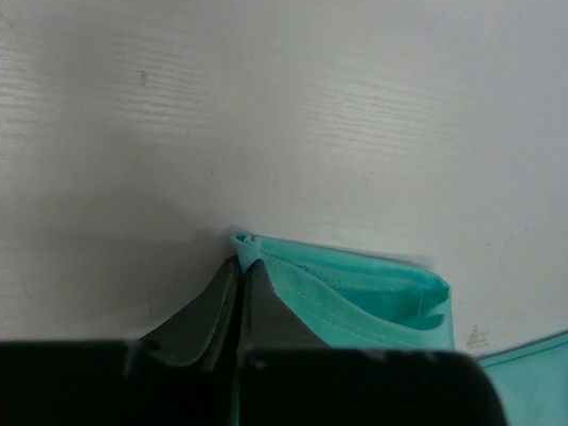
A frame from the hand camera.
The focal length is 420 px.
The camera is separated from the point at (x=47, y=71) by 4.3 in.
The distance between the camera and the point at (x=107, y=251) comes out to 5.1 in.
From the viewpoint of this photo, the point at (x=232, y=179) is 5.6 in away.
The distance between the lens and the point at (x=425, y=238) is 7.4 in.
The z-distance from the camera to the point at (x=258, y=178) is 5.7 in.
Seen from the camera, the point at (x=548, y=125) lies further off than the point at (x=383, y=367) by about 6.6 in.
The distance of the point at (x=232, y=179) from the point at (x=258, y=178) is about 0.4 in.
